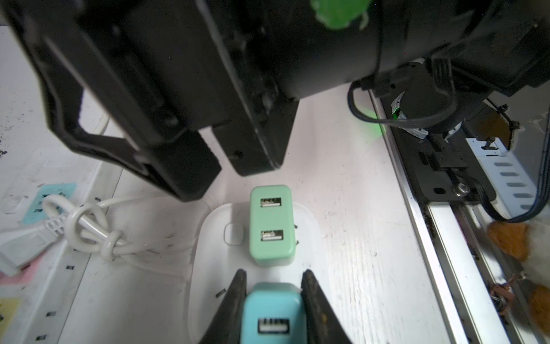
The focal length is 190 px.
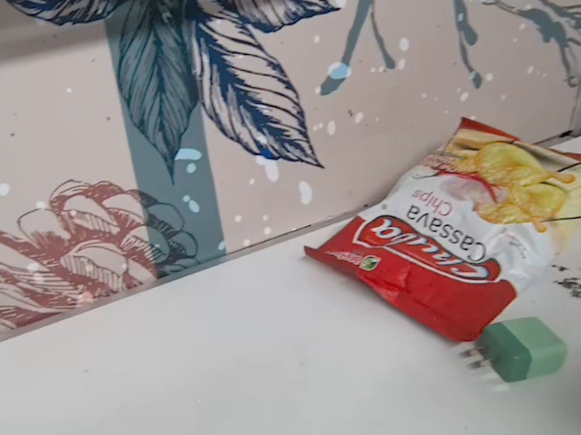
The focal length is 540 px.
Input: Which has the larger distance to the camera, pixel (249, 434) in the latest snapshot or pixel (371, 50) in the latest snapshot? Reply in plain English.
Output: Pixel (371, 50) in the latest snapshot.
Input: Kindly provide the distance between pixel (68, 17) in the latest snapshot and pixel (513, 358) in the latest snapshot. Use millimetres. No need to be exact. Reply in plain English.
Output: My estimate is 452mm.
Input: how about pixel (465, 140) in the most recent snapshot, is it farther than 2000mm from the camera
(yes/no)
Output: no
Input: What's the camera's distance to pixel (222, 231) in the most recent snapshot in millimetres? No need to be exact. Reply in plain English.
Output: Estimated at 629mm.
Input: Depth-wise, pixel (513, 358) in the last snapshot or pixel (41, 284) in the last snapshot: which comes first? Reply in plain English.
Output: Pixel (513, 358) in the last snapshot is closer to the camera.
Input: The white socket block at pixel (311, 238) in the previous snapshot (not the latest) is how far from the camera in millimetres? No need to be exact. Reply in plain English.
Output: Roughly 151mm from the viewpoint.
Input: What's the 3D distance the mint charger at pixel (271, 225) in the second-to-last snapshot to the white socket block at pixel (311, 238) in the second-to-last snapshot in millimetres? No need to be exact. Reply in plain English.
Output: Looks like 55mm.
